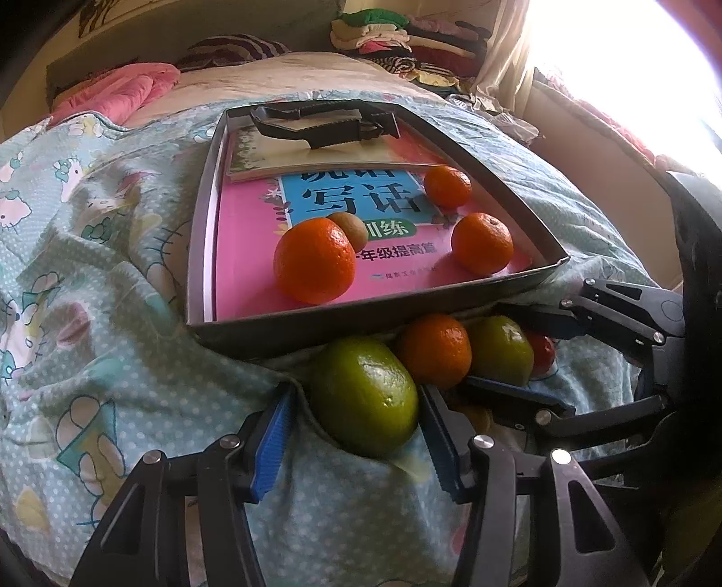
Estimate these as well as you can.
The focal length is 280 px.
What's the camera depth reading for point (570, 251) in inches? Digits only.
Answer:
9.0
I'd like the distance from the camera to point (402, 125). Measure in inches. Digits only.
Answer:
11.2
Find the distance between point (303, 83) and the camera. Measure in inches. Digits only.
Answer:
18.1
Checking: how far is point (570, 251) from point (517, 170) in inches? Digits only.
Answer:
5.4
distance from camera to point (517, 170) in inches? Digits only.
Answer:
11.3
How far away from the viewer does point (534, 293) sit in inches? Digits only.
Answer:
6.1
Who is nearer to the camera, point (153, 143) or point (411, 261)?
Answer:
point (411, 261)
